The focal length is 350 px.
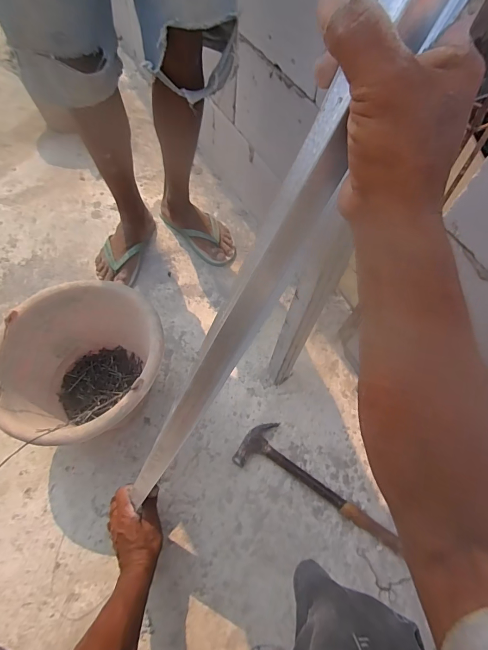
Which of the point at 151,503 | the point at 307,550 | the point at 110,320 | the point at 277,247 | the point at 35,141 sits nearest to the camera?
the point at 277,247

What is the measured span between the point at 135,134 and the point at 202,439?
3.521ft

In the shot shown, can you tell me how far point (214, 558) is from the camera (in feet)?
1.991

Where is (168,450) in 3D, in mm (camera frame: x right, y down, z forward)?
(-93, 155, 425)

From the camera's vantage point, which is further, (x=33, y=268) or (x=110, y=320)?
(x=33, y=268)

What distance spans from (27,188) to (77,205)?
0.176 m

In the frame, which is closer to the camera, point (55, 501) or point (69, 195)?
point (55, 501)

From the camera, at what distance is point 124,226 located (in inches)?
34.00

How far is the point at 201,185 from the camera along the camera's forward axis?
1.097 metres

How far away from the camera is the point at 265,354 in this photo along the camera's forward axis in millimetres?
813

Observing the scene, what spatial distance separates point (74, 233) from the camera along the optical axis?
37.30 inches

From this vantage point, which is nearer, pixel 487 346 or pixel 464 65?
pixel 464 65

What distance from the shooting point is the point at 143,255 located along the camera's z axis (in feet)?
3.034

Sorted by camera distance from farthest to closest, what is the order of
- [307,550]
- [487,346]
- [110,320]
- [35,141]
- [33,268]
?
[35,141] > [33,268] > [110,320] > [307,550] > [487,346]

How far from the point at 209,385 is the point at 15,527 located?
0.552m

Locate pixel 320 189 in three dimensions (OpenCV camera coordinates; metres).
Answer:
(0.050, -0.089, 0.230)

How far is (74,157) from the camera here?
1.105 metres

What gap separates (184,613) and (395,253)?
0.660 m

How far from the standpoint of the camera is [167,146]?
805 millimetres

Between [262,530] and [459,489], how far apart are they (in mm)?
522

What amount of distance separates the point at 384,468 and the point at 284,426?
0.513 metres

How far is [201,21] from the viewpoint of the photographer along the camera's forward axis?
1.751 feet

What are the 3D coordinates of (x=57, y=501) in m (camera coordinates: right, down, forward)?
(-0.347, 0.327, 0.632)
